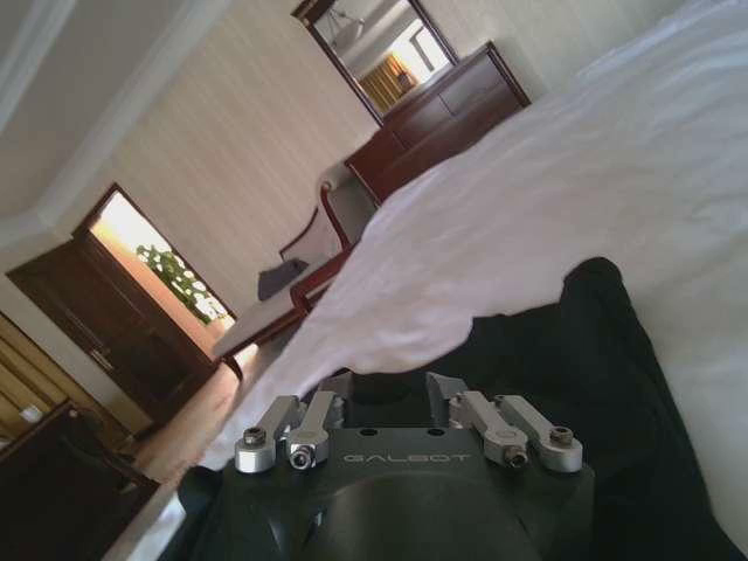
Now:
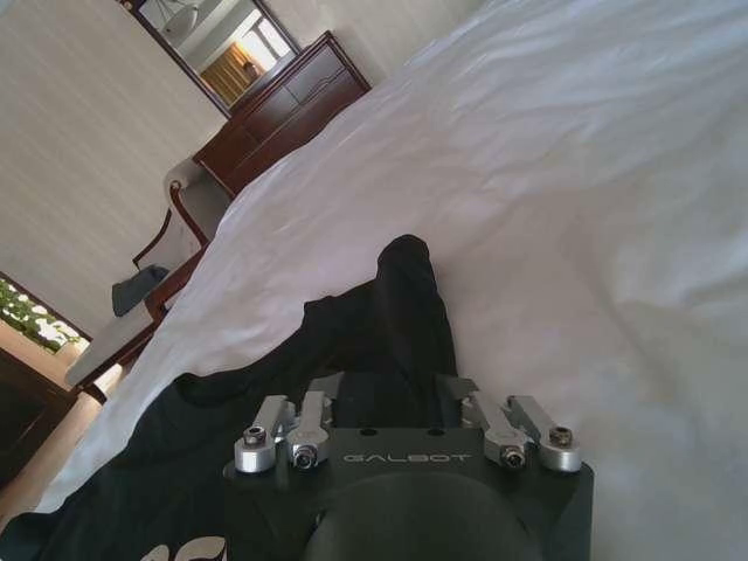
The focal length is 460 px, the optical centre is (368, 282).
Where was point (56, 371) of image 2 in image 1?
[206, 341]
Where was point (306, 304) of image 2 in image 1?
[475, 318]
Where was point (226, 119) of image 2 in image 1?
[378, 127]
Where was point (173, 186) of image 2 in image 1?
[324, 187]
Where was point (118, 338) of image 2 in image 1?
[260, 320]
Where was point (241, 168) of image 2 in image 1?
[387, 174]
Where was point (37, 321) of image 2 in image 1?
[195, 296]
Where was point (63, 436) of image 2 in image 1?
[204, 400]
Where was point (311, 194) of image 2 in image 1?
[471, 206]
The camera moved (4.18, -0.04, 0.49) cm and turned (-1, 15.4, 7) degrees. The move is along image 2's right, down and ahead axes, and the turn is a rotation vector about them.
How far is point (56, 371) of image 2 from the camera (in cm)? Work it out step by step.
Match in image 1: (206, 341)
Lens distortion: small
With the camera's turn undone = (206, 341) rotated by (1, -15.4, -7) degrees = (59, 371)
Shift in x = 59 - 56 = 3 px, too small to triangulate
Estimated depth ~ 425.7 cm
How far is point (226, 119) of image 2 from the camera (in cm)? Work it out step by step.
Match in image 1: (378, 127)
Lens distortion: small
With the camera's turn undone = (378, 127) rotated by (1, -15.4, -7) degrees = (231, 120)
Shift in x = 231 - 226 = 5 px, too small to triangulate
Estimated depth ~ 310.1 cm
